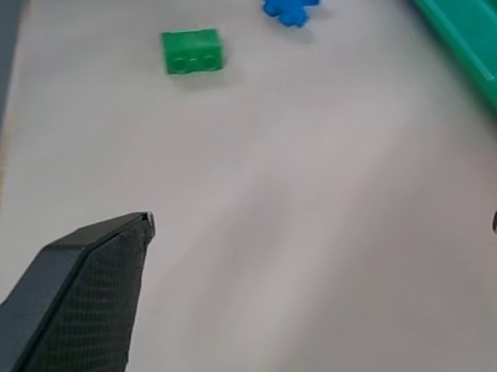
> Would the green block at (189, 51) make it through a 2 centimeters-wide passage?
No
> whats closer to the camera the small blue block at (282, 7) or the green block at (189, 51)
The green block
